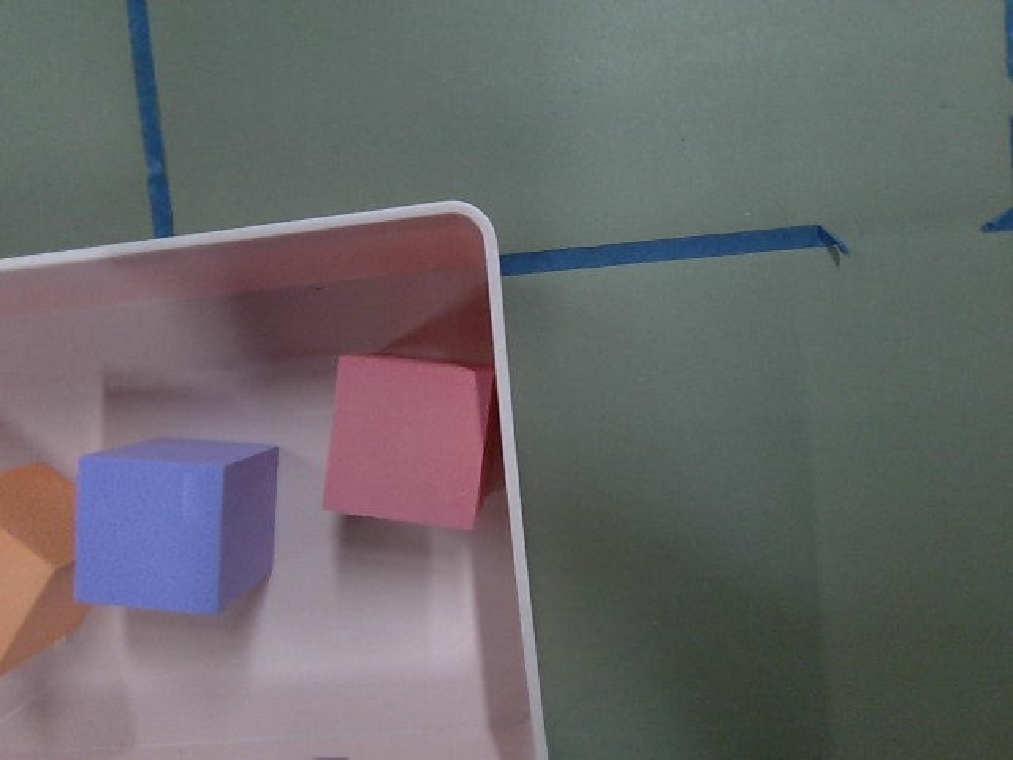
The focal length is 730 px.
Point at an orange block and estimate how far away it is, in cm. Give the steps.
Location: (40, 613)
Edges: (44, 464), (44, 649)
Size in pixels = 649 - 464 = 185 px
Real size ~ 8.7 cm
Depth = focal length * real size / size in pixels = 730 * 8.7 / 185 = 34.3 cm
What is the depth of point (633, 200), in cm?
33.7
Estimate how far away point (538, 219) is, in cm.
34.0
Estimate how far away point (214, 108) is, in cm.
34.8
